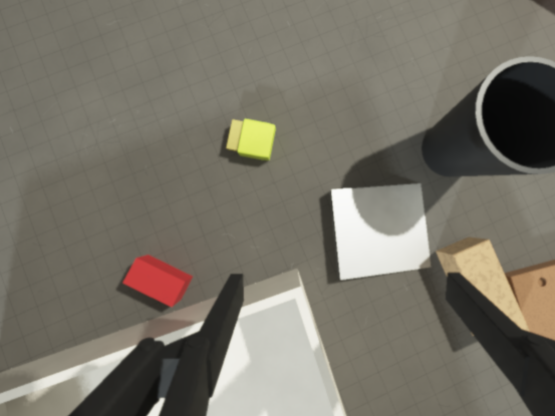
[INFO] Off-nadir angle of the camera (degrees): 2
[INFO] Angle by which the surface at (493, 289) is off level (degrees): 0
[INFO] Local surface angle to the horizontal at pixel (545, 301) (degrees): 0
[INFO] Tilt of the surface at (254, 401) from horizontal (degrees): 0
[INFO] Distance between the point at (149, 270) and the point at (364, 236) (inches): 6.4
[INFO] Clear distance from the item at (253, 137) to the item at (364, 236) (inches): 2.2
